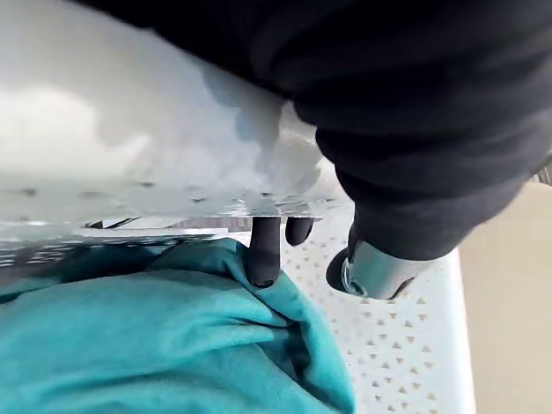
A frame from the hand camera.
Give the depth of the spot at pixel [10, 148] relative to the camera.
[A] 3.4 inches [B] 1.8 inches
B
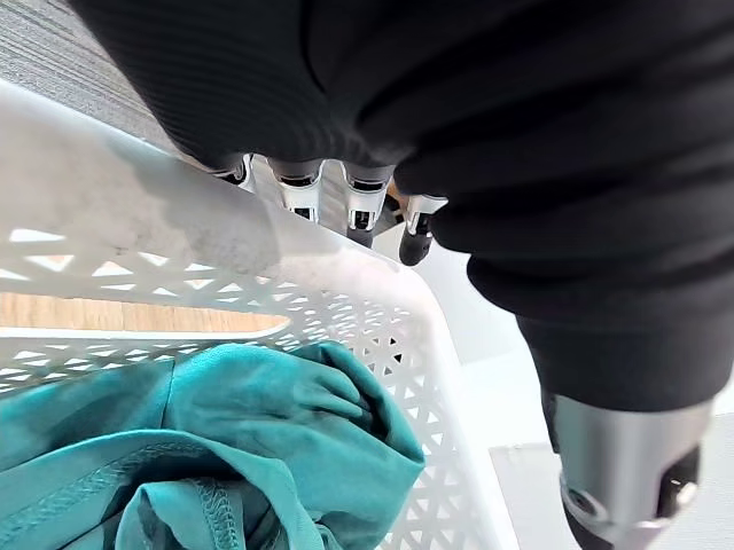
Give the depth of the spot at pixel [25, 186] relative to the camera.
[A] 0.4 inches [B] 0.7 inches [C] 2.2 inches [D] 1.2 inches
C
